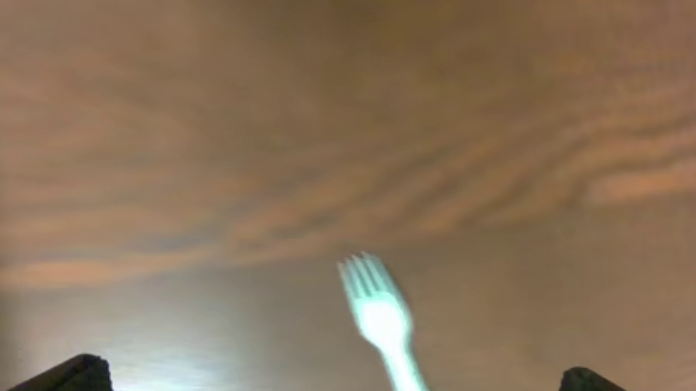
what depth is the point at (610, 8) at
Give it in centimeters. Answer in a sentence.
I'd say 32 cm.

Estimate depth: the point at (244, 325). Give it in centimeters. Tell me briefly.
Roughly 29 cm.

For the point at (122, 153) and the point at (672, 388), which is farther from the camera? Tell me briefly.
The point at (672, 388).

Let me know the depth of the point at (382, 30). Give it in centimeters. Answer in a sentence.
The camera is 30 cm from the point at (382, 30).

Camera-to-point at (587, 176) range (centimeters)? Tell me briefly.
Roughly 32 cm from the viewpoint.

Distance of the point at (254, 231) from the lens (centimeters)? Answer in a sentence.
The depth is 29 cm.

Could you tell me how far apart the point at (382, 30) and the point at (672, 388) really are (centimeters)? Tell me briefly.
About 29 cm.

